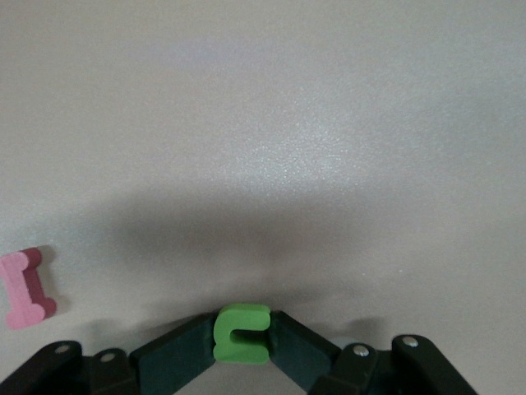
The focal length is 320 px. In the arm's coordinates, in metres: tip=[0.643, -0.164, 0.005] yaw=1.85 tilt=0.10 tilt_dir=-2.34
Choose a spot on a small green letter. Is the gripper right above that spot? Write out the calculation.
Small green letter: at (224, 335)
Going straight down, the gripper lands at: (244, 314)
Gap right in the picture ≈ -0.006 m
Gap up in the picture ≈ 0.001 m
Picture right, in the arm's axes = (cos(yaw), sin(yaw)) = (cos(1.85), sin(1.85)) = (-0.276, 0.961)
Picture up, in the arm's axes = (-sin(yaw), cos(yaw)) = (-0.961, -0.276)
Move = gap right × picture right + gap up × picture up = -0.006 × (-0.276, 0.961) + 0.001 × (-0.961, -0.276) = (0.001, -0.006) m
Goal = tip + move = (0.643, -0.164) + (0.001, -0.006) = (0.644, -0.170) m
Length of the move = √(0.001² + (-0.006)²) = 0.006 m
Lined up (within 0.02 m)? 0.006 < 0.02, so yes
